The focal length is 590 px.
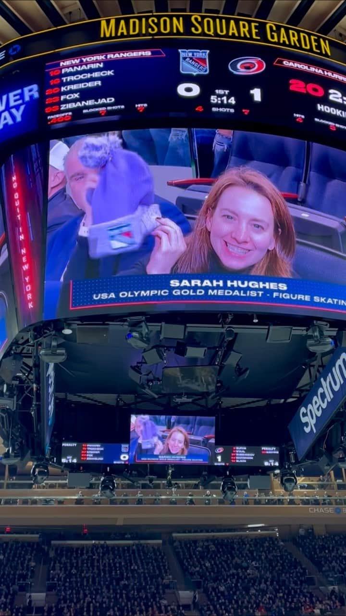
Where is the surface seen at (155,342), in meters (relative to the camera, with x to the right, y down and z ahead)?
(-0.27, 0.53, 9.01)

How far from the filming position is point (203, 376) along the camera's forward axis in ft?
33.0

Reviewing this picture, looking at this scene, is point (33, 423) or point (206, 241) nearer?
point (206, 241)

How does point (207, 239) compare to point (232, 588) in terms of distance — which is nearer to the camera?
point (207, 239)

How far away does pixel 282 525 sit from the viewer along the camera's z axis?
1069 inches

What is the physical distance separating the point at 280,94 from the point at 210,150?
1.54m

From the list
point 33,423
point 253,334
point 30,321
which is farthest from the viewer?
point 33,423

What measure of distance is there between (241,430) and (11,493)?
1319 cm

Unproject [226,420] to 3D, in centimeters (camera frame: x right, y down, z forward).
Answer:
(112, 236, 1245)

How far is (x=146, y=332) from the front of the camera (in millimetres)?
7973

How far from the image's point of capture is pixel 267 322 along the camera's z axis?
8.27 meters

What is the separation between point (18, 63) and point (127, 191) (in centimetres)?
317

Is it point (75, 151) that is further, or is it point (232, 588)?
point (232, 588)

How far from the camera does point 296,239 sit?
7.97m

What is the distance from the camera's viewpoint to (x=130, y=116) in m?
8.52

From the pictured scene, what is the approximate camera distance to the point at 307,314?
7.50 metres

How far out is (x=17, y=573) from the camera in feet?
73.0

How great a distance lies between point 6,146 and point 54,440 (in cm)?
607

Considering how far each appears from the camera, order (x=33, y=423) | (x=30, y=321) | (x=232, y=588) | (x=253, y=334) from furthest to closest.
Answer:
(x=232, y=588) > (x=33, y=423) > (x=253, y=334) > (x=30, y=321)

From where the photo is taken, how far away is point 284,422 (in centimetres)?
1266

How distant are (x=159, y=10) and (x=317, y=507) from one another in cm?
1900

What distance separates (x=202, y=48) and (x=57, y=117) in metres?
2.44

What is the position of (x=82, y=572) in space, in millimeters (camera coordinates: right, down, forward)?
(-3404, 9940, 22328)
